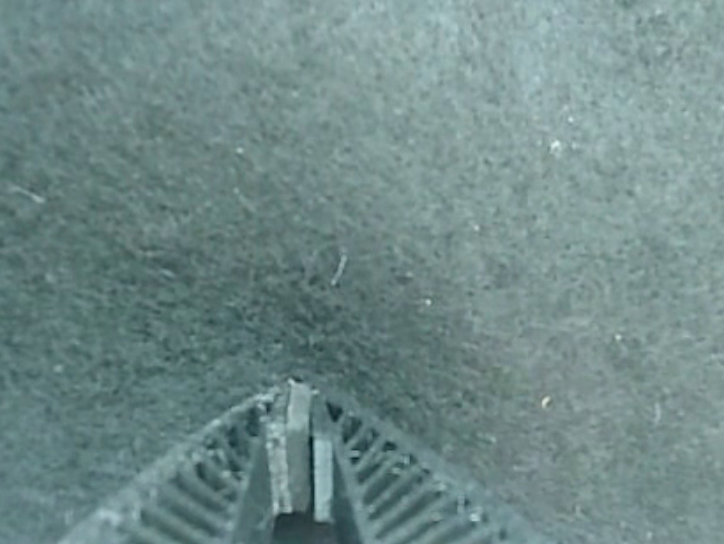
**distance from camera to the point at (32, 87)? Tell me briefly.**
Close to 12.8 centimeters.

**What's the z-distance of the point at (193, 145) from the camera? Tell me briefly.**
About 13.2 centimeters.

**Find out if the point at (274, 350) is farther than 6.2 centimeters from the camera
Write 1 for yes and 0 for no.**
1

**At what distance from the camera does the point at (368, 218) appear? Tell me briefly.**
Depth: 13.5 centimeters.

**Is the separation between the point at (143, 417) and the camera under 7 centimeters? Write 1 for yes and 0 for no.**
0

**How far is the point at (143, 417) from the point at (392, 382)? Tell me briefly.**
Around 4.2 centimeters, point to point.

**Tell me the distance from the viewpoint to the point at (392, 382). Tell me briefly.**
About 13.6 centimeters from the camera.

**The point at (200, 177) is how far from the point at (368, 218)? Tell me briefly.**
Roughly 2.9 centimeters in a straight line.

